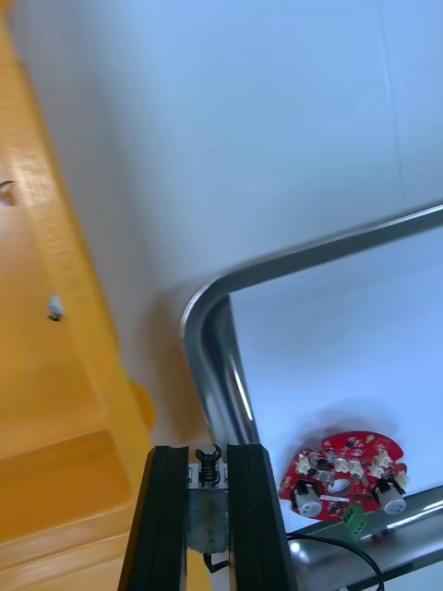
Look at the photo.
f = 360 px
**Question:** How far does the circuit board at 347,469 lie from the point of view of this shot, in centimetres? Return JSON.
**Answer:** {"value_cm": 25}

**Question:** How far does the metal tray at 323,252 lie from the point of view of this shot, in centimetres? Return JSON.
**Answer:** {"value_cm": 20}

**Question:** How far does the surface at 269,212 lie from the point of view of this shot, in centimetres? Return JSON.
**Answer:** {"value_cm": 22}

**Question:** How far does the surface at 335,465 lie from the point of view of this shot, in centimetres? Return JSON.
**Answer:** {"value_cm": 25}

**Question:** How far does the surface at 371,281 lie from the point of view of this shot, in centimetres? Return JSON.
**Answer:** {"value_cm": 24}

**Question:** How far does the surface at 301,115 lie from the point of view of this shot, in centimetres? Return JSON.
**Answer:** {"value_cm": 21}

